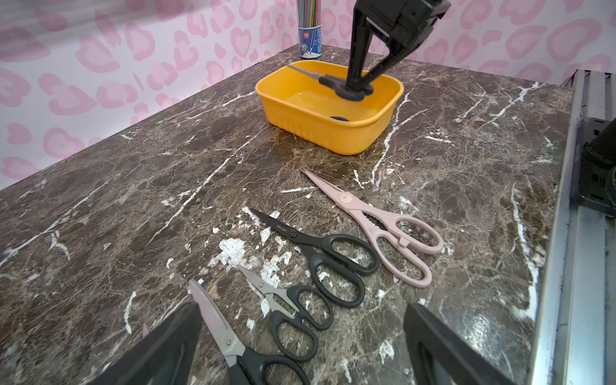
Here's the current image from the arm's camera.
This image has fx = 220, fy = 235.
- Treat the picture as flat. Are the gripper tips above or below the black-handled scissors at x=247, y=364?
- In the picture, the gripper tips are above the black-handled scissors at x=247, y=364.
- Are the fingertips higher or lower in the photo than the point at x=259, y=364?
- The fingertips are higher in the photo.
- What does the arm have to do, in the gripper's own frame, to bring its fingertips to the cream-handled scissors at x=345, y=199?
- The fingertips will meet the cream-handled scissors at x=345, y=199 after a gripper-frame move of 5.8 cm right, 4.9 cm down and 18.6 cm forward.
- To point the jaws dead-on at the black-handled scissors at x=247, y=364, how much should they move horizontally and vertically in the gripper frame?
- Aligning the claw with the black-handled scissors at x=247, y=364 in the end effector's frame takes 4.6 cm left and 11.6 cm down.
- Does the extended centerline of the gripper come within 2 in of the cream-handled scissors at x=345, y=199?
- no
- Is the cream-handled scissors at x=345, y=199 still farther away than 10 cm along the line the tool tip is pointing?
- yes
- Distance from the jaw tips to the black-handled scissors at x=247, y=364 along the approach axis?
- Roughly 3.8 cm ahead of the tips.
